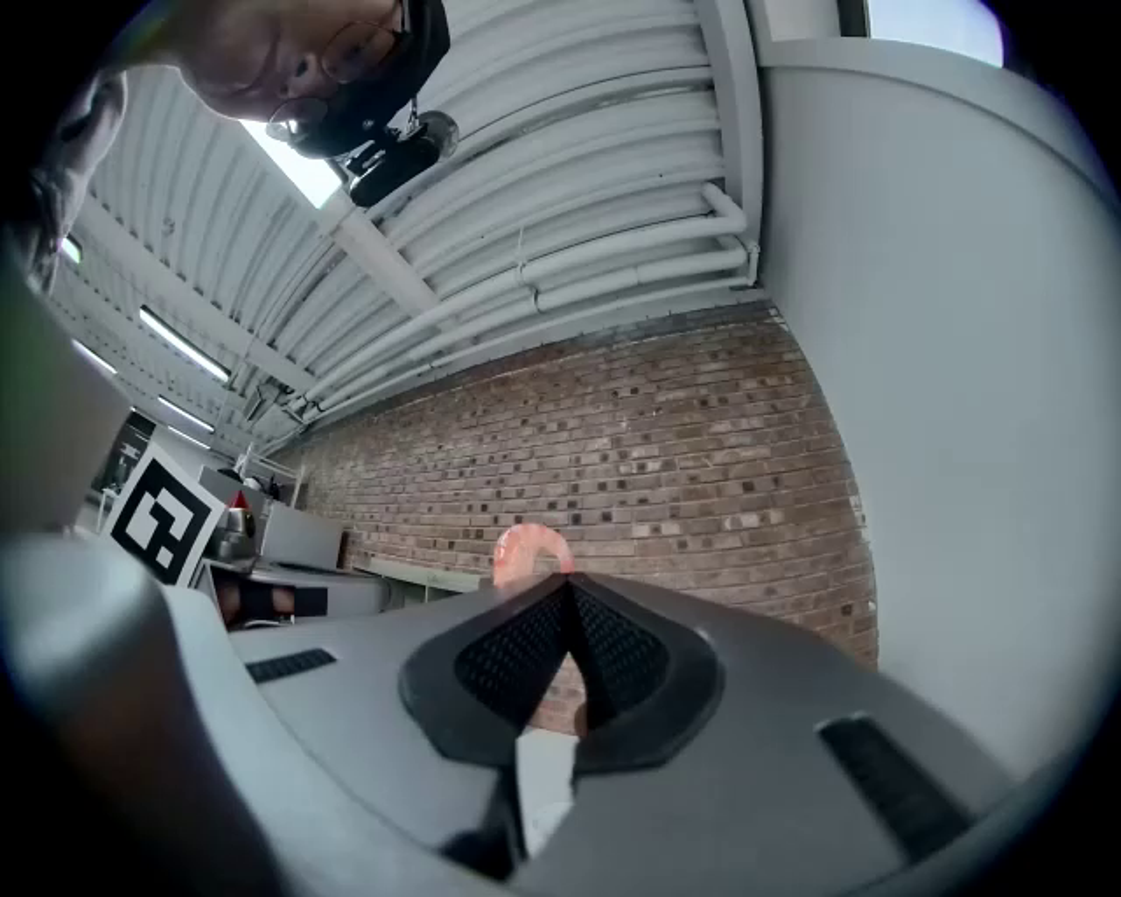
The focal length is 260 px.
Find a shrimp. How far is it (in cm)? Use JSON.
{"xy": [515, 549], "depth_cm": 12.2}
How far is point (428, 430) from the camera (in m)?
1.467
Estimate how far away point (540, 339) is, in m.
1.418
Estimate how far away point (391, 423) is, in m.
1.651
